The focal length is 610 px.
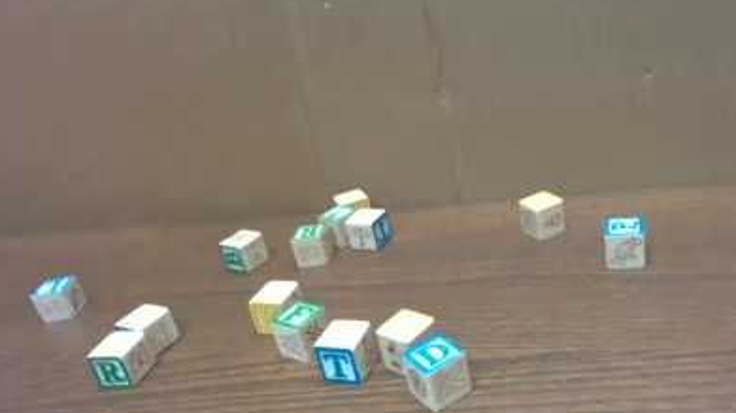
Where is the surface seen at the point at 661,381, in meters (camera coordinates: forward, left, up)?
(0.339, -0.173, -0.104)

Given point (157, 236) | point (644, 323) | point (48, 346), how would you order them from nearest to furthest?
point (644, 323) → point (48, 346) → point (157, 236)

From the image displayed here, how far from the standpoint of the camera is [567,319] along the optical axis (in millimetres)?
417

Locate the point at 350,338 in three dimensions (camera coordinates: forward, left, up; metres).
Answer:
(0.407, 0.011, -0.088)

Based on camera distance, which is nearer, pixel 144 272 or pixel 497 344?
pixel 497 344

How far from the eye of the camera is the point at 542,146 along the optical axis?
0.599 metres

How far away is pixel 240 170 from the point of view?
0.744 m

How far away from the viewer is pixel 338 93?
2.142 feet

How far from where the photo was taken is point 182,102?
2.407 feet

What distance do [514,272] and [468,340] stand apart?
3.70 inches

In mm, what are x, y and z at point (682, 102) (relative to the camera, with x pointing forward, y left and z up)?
(536, -289, 96)

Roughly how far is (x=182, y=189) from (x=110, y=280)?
161mm

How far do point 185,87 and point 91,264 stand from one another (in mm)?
226

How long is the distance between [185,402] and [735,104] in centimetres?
52.0

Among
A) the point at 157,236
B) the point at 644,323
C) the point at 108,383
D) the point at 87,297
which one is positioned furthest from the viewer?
the point at 157,236

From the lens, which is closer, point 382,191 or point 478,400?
point 478,400

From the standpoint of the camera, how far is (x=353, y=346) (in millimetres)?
401

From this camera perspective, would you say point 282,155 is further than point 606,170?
Yes

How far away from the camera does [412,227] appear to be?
621mm

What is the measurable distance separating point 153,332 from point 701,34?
1.709 feet

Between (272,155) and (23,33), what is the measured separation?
338 mm

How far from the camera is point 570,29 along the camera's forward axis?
0.543m

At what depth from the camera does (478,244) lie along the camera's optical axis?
55.3 centimetres
